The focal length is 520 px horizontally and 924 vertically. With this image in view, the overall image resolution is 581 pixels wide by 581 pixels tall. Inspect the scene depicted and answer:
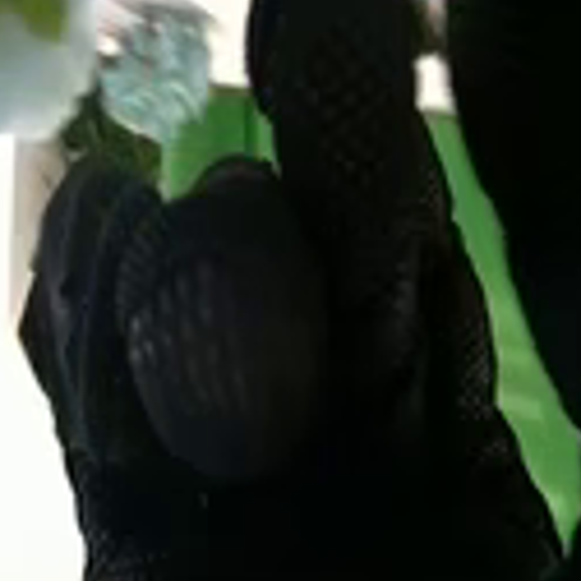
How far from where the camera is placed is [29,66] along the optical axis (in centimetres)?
14.5

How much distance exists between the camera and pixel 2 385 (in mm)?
2798

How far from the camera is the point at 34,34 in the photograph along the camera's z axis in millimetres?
143

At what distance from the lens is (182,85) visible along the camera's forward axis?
0.22 m

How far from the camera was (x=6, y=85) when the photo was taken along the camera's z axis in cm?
14.3

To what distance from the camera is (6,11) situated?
0.14m
